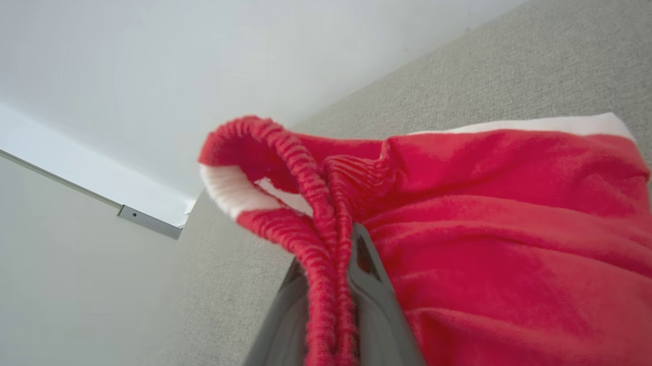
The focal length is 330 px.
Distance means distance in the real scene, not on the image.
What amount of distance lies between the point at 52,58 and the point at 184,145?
297mm

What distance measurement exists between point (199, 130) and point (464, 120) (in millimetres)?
702

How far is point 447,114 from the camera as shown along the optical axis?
10.18 inches

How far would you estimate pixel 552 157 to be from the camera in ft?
0.444

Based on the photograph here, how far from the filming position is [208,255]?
0.489 m

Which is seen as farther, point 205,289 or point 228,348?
point 205,289

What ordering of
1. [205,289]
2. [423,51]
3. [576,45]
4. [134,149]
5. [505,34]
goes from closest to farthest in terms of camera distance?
[576,45], [505,34], [205,289], [423,51], [134,149]

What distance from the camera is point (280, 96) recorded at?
657mm

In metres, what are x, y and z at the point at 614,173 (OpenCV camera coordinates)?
(0.118, -0.005, 0.124)

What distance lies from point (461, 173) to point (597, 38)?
0.485 ft

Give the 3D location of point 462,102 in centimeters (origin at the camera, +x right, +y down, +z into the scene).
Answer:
(10.7, -6.3, 25.5)

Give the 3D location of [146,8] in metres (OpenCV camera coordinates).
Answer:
(-0.295, -0.287, 0.584)

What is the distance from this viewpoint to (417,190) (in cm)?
14.8

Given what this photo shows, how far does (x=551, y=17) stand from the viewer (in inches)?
9.54

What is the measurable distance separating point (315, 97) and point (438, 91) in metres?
0.374

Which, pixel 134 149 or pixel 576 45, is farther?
pixel 134 149

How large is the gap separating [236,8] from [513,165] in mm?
524

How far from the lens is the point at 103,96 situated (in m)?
0.803

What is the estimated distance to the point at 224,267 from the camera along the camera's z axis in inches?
16.17

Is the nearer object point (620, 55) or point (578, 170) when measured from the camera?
point (578, 170)

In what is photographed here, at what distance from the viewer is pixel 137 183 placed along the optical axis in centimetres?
111.6

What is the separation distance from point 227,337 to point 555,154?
1.050 feet

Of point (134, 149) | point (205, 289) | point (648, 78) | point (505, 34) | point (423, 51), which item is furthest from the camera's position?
point (134, 149)
